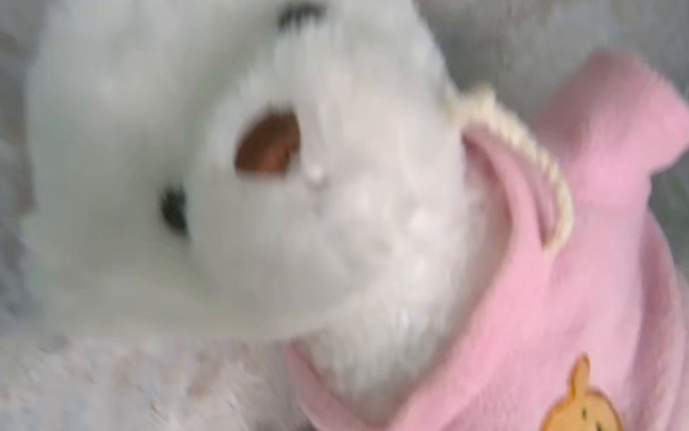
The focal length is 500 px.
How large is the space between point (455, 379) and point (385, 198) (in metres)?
0.05

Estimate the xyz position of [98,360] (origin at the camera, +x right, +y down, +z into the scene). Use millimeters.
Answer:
(-89, 49, 168)

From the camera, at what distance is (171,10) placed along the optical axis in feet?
0.37

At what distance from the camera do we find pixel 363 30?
0.11 meters

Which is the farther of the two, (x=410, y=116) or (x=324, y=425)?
(x=324, y=425)

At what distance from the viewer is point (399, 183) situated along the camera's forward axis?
0.12 meters

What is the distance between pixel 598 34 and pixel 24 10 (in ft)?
1.02

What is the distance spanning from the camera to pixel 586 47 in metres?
0.32

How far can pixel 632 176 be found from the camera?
17.0cm

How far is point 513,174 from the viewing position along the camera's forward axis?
144 mm

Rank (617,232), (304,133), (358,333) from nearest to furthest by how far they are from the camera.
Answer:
(304,133) → (358,333) → (617,232)

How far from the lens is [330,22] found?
0.11 metres

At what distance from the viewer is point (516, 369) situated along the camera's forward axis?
0.14 meters

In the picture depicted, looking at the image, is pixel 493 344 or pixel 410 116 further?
pixel 493 344

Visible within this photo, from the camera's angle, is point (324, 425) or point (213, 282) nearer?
point (213, 282)

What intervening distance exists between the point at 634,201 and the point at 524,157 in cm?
5.6

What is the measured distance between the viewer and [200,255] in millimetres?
110

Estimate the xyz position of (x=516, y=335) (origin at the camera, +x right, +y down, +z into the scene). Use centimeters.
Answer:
(4.7, 3.2, 14.3)

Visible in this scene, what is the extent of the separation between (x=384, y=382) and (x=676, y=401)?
9.5 cm

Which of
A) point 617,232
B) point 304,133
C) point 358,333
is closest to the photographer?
point 304,133

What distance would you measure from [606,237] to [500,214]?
0.04 m

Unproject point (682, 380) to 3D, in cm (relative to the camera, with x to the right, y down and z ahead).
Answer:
(10.6, 5.0, 16.8)
